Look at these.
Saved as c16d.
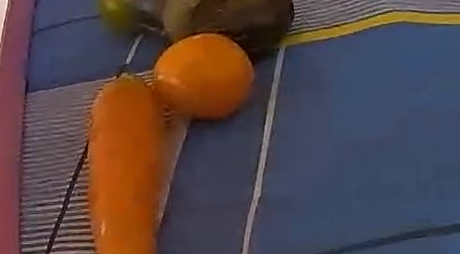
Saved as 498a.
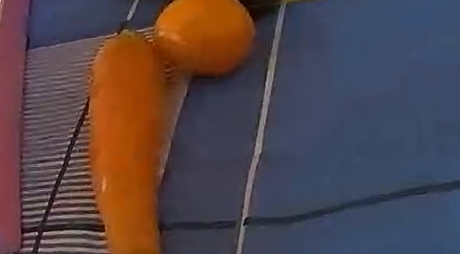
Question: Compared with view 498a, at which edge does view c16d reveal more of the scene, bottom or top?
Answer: Top.

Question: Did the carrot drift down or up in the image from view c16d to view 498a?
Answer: Up.

